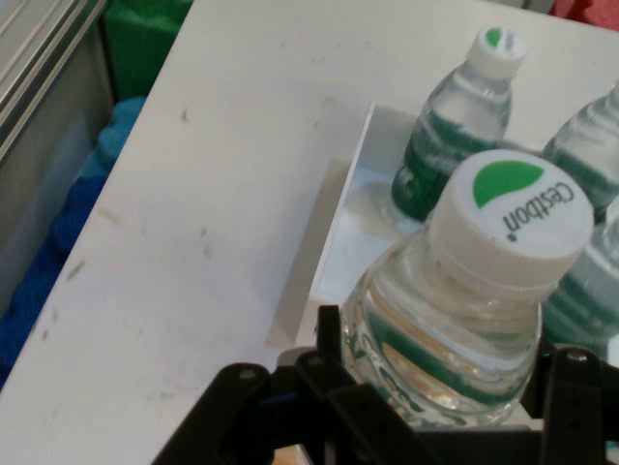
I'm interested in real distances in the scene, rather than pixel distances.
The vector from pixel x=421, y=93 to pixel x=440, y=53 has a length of 7.3 centimetres.
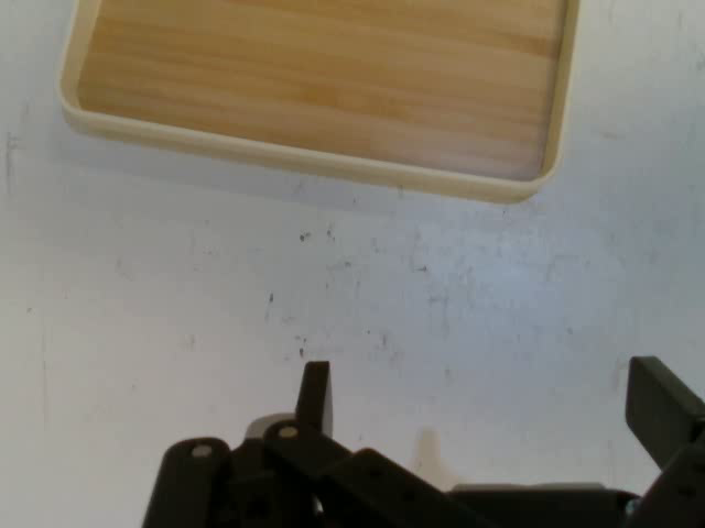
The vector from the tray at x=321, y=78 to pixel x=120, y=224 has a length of 14.5 centimetres.
